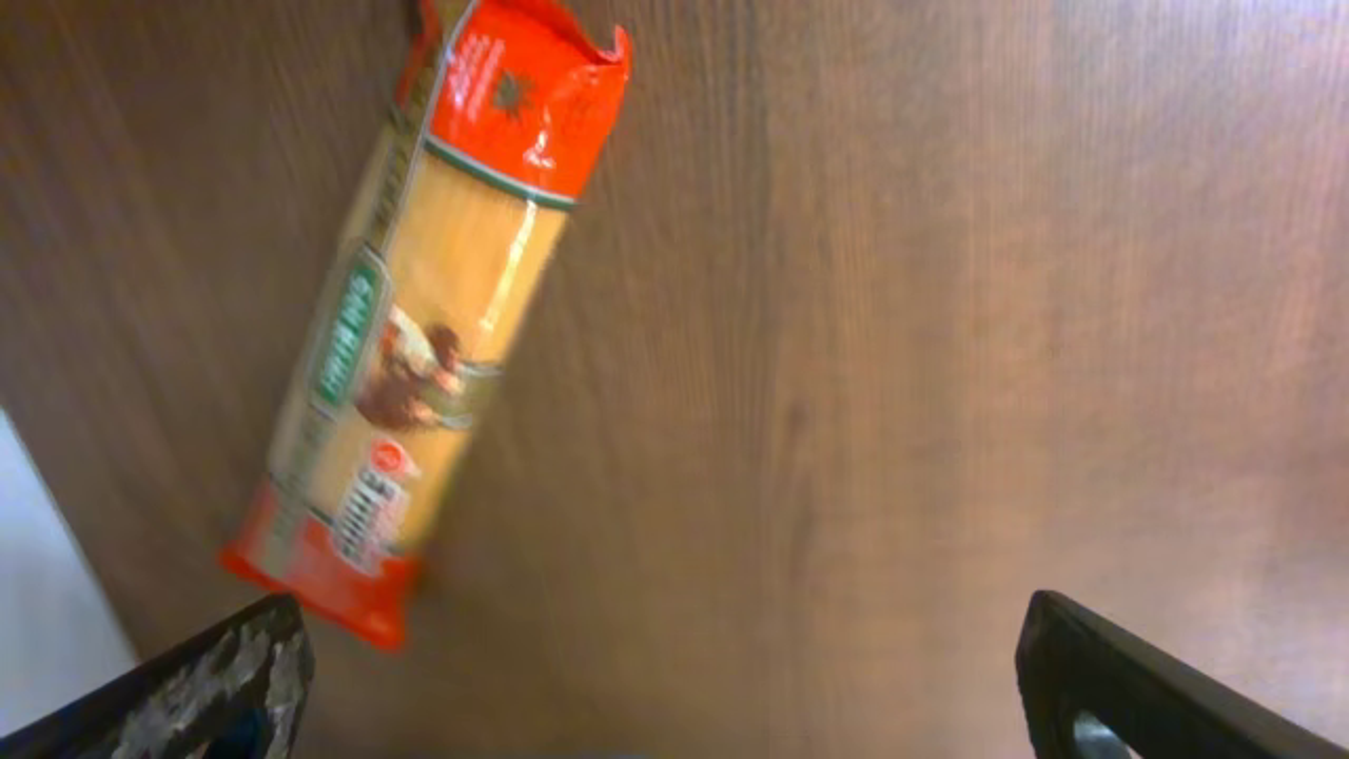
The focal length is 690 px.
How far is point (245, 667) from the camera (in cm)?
7.7
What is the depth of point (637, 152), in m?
0.271
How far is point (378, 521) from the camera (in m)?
0.311
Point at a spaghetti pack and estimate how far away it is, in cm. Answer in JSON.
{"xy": [502, 117], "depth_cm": 24.0}
